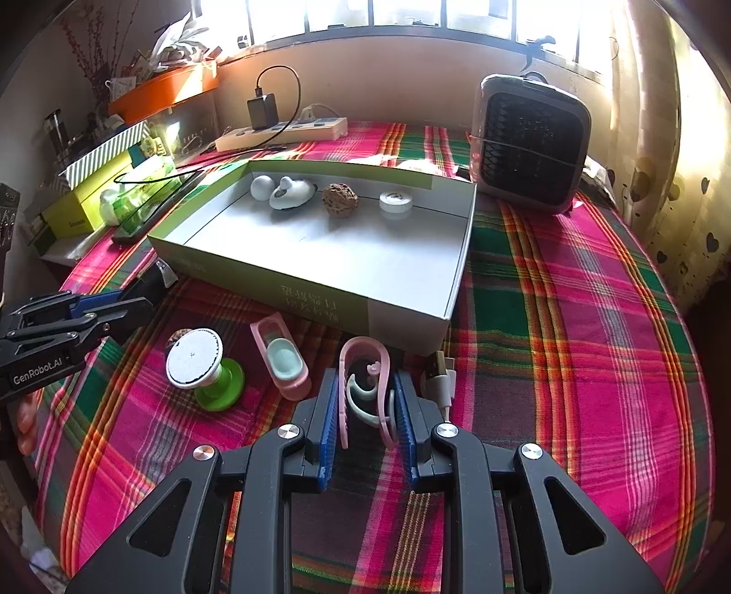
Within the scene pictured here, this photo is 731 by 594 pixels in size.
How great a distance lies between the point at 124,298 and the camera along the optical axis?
0.14 metres

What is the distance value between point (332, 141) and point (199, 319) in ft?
1.15

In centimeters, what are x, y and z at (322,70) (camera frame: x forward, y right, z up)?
(42.5, -8.5, 48.8)

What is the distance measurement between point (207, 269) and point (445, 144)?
386 mm

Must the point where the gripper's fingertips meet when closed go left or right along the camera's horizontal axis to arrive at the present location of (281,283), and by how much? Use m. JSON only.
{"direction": "left", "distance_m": 0.044}

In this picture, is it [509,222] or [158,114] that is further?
[158,114]

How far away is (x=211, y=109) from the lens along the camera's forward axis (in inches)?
18.64

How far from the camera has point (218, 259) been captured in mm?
154

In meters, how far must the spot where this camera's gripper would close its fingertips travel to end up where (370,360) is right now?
0.01

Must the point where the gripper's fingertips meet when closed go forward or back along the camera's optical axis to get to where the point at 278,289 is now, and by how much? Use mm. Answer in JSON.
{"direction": "forward", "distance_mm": 19}

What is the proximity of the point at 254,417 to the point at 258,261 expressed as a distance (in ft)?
0.39

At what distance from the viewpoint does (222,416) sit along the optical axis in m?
0.13

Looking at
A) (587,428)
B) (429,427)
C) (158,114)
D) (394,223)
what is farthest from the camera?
(158,114)

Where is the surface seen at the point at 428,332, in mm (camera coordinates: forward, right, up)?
(127, 30, -12)

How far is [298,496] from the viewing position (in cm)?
10.2

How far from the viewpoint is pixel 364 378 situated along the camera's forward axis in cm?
12.4

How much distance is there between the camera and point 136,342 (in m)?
0.16

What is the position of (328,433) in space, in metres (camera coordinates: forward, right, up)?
(0.080, -0.011, -0.039)

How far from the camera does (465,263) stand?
0.19m

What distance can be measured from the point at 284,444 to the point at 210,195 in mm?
257

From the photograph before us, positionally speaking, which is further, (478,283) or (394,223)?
(394,223)

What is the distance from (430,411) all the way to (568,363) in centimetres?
11.0

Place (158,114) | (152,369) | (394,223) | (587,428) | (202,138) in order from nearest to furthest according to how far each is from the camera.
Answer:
(587,428) → (152,369) → (394,223) → (158,114) → (202,138)

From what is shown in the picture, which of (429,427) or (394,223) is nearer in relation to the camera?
(429,427)

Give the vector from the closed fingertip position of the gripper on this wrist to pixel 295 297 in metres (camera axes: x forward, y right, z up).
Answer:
(0.019, -0.038, 0.041)

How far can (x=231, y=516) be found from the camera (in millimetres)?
93

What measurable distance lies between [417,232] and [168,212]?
0.31 metres
